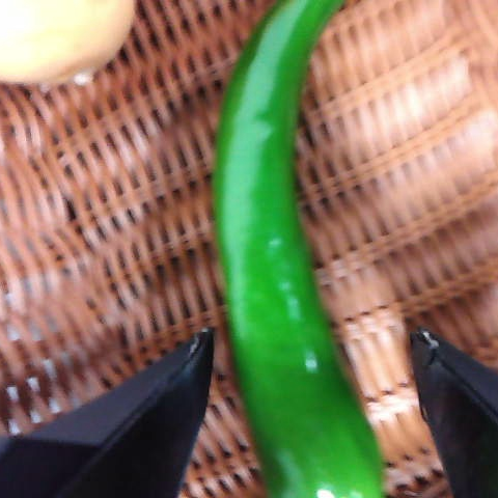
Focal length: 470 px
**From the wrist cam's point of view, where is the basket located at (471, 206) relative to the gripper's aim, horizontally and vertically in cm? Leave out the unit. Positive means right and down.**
(4.7, -3.4)

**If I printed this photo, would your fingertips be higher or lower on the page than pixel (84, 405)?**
higher

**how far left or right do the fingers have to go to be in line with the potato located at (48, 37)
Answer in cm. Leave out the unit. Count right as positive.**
-5.9

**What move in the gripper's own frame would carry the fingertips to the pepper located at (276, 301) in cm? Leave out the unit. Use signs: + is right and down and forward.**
(-0.9, -2.0, -1.2)

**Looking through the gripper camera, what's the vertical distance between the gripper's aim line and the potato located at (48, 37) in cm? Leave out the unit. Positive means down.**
-7.9

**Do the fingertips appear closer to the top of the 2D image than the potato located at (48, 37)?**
no

